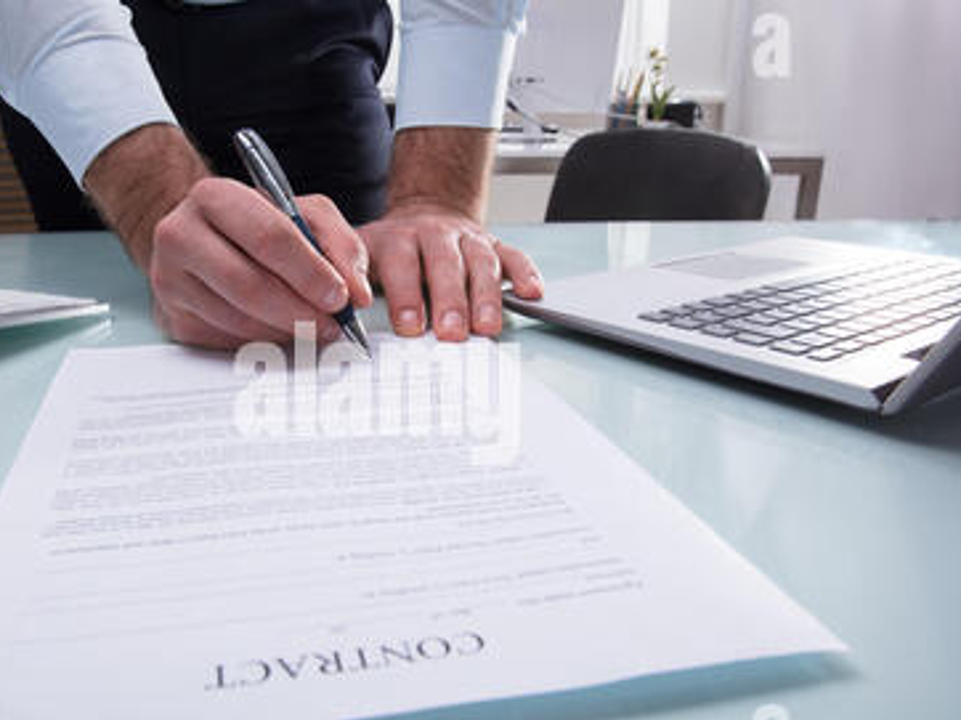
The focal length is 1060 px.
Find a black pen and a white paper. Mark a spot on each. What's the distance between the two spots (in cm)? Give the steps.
Black pen: pixel (288, 205), depth: about 44.4 cm
White paper: pixel (309, 572), depth: about 28.2 cm
Gap across the image: about 13.3 cm
Depth gap = 44.4 - 28.2 = 16.2 cm
Distance = sqrt(gap across the image^2 + depth gap^2) = sqrt(13.3^2 + 16.2^2) = 21.0 cm
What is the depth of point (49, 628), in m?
0.27
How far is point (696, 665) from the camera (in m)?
0.26
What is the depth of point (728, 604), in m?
0.27
